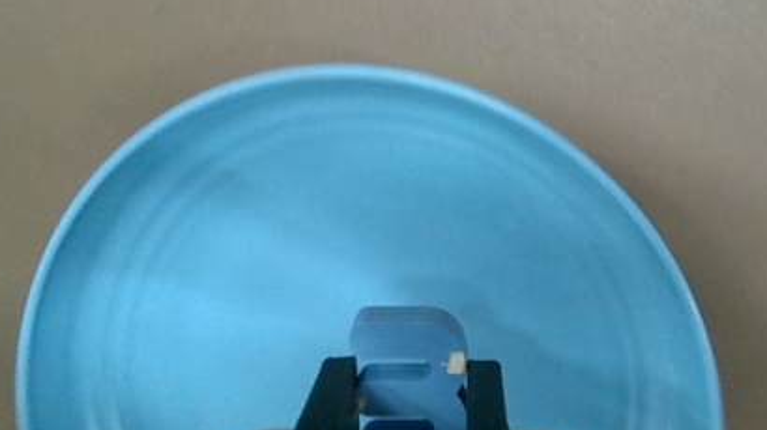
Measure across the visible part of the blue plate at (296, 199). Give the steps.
Actual size ≈ 17.5 cm
Edges: (34, 285), (681, 274)
Size in pixels = √((681 - 34)² + (285 - 274)²) = 647 px
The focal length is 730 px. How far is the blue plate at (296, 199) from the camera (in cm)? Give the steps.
Distance from the camera = focal length · actual size / size in pixels = 730 · 17.5 / 647 = 19.7 cm
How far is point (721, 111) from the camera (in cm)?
20.1
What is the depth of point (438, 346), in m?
0.15
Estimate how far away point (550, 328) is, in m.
0.20
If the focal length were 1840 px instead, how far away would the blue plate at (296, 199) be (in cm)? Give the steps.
Distance from the camera = focal length · actual size / size in pixels = 1840 · 17.5 / 647 = 49.8 cm
